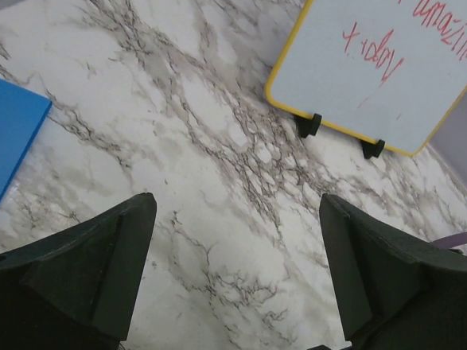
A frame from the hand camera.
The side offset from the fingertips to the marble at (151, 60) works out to 10.8cm left.
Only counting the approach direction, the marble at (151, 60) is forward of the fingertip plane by 24.2cm.
